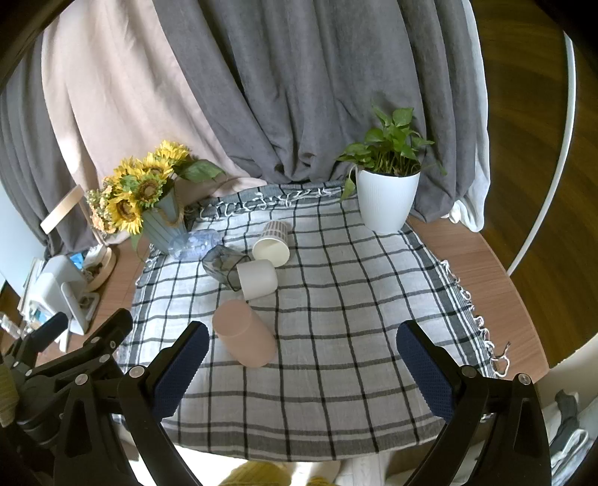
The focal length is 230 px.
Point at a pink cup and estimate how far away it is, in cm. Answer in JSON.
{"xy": [239, 328], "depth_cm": 27.2}
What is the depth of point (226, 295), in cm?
43.9
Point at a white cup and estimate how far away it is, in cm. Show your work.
Pixel: (258, 279)
Opposite edges: (253, 260), (262, 296)
Size in pixels = sqrt((262 - 253)**2 + (296 - 260)**2) = 37 px
Actual size ~ 6.4 cm
Depth = focal length * actual size / size in pixels = 230 * 6.4 / 37 = 39.8 cm
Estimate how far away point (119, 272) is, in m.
0.541
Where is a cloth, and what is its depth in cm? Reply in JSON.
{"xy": [337, 392], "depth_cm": 29.2}
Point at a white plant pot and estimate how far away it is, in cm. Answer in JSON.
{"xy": [387, 198], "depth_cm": 42.9}
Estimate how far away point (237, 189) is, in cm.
64.9
